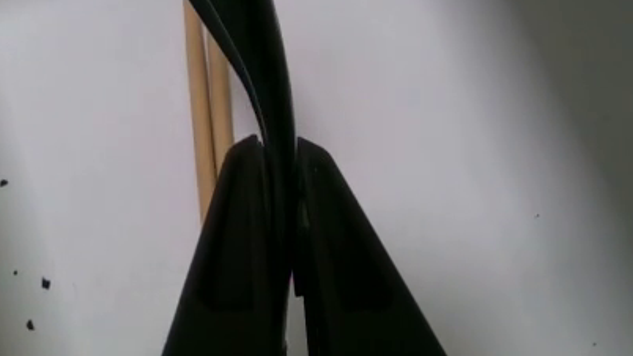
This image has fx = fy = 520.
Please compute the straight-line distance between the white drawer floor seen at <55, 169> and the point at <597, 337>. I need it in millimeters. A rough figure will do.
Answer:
206
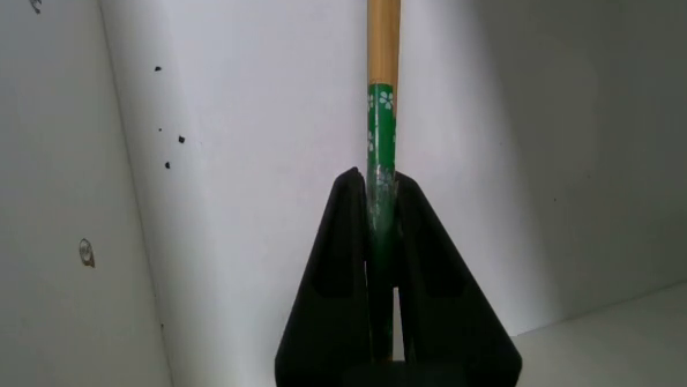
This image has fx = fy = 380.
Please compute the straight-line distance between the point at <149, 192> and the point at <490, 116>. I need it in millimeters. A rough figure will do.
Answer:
196
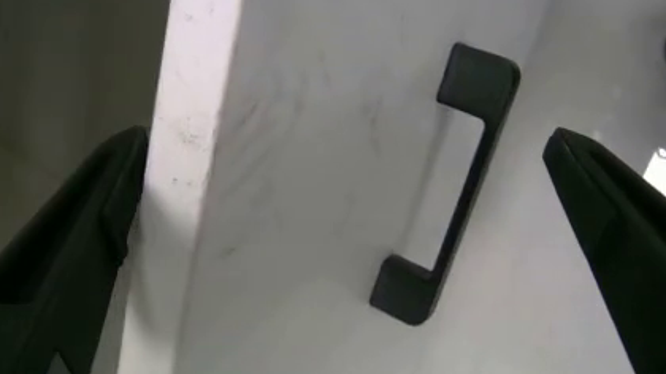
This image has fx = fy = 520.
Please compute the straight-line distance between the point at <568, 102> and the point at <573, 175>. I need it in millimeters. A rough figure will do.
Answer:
443
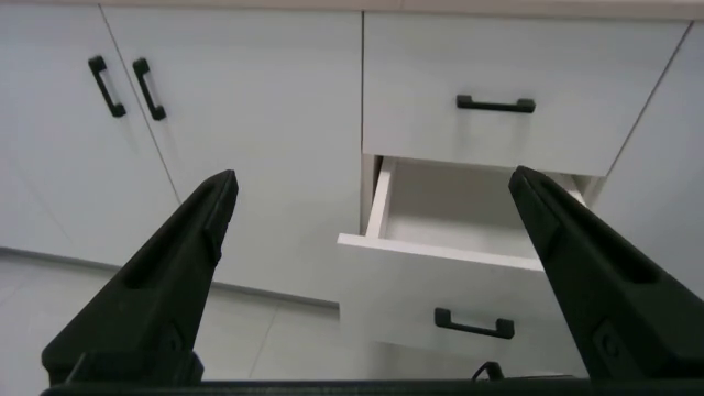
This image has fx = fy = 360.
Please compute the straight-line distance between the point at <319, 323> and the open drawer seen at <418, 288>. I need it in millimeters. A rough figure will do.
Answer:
508
